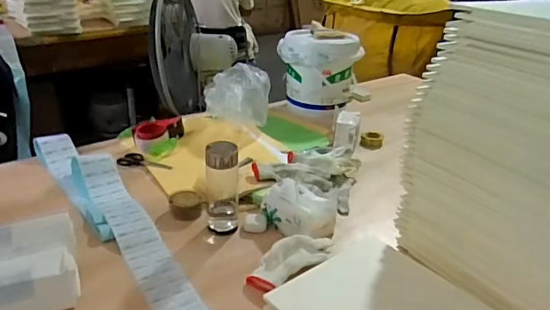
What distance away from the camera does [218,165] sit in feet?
2.842

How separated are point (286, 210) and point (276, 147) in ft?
1.116

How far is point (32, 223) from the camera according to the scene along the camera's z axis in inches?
31.72

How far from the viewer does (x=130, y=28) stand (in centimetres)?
256.3

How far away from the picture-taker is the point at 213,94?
130.1 centimetres

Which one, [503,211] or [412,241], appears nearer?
[503,211]

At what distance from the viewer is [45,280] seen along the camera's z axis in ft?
2.281

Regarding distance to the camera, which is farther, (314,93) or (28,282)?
(314,93)

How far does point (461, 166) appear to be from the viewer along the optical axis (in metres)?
0.765

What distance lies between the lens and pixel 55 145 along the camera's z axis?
1.181m

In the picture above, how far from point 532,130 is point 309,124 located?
0.801 m

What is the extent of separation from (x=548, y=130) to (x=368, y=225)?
0.470 meters

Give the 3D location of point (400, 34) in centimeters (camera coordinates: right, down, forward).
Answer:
(66.4, -63.6, 239.8)

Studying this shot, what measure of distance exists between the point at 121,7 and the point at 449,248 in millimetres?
2352

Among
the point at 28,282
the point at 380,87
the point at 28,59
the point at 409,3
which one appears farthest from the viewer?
the point at 409,3

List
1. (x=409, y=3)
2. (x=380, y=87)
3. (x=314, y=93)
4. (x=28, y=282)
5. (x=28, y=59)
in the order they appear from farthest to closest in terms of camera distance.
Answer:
(x=409, y=3) > (x=28, y=59) > (x=380, y=87) > (x=314, y=93) > (x=28, y=282)

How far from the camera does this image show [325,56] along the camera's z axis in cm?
139.7

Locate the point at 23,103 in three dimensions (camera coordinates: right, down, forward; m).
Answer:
(-1.222, -0.250, 2.208)

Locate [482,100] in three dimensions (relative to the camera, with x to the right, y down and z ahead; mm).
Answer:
(327, -85, 713)

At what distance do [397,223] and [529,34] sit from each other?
412mm

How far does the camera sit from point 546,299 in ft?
2.252

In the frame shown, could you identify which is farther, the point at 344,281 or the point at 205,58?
the point at 205,58

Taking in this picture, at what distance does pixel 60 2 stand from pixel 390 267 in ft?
7.372
